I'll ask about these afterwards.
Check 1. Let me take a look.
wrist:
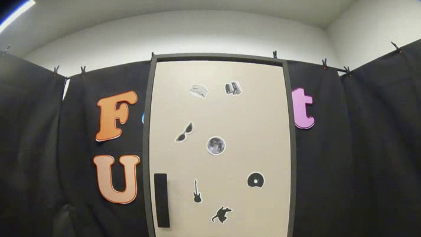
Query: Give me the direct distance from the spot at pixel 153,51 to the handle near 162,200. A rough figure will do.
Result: 48 inches
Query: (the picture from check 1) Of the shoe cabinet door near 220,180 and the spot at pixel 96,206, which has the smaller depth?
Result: the shoe cabinet door near 220,180
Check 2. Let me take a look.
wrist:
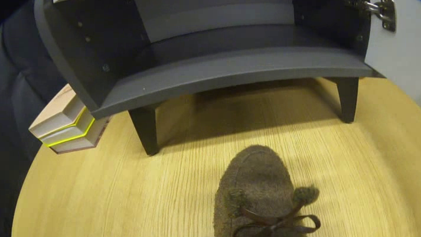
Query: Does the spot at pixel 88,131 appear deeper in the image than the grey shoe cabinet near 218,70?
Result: yes
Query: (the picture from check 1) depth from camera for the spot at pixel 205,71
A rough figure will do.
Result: 20 inches
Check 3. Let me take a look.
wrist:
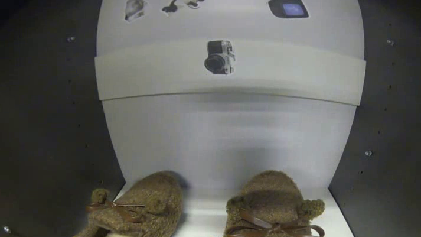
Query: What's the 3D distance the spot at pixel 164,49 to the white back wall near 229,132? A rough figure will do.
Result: 6 inches
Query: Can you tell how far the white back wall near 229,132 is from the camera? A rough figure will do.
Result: 10 inches
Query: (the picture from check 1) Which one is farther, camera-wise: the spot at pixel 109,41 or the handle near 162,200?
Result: the spot at pixel 109,41
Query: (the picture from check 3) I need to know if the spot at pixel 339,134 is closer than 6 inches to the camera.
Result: no
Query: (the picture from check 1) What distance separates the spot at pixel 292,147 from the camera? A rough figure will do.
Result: 18 inches
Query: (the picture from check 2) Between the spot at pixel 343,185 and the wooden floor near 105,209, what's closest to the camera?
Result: the spot at pixel 343,185
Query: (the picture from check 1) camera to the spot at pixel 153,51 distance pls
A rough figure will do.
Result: 50 inches
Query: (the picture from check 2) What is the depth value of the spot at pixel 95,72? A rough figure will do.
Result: 8 inches
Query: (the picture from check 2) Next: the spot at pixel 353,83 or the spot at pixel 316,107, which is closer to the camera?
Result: the spot at pixel 353,83
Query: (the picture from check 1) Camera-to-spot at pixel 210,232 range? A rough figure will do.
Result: 15 inches
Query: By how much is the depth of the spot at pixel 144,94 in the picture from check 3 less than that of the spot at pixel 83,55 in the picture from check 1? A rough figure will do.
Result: 41 inches
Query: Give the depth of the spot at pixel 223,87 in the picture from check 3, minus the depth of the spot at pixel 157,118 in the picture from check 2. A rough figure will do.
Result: -6 inches
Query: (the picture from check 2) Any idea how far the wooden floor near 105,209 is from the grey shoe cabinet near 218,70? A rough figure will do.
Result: 10 inches
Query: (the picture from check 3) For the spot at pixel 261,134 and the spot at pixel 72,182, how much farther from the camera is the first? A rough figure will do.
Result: 3 inches
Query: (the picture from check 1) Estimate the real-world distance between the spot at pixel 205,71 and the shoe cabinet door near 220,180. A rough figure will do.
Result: 12 inches
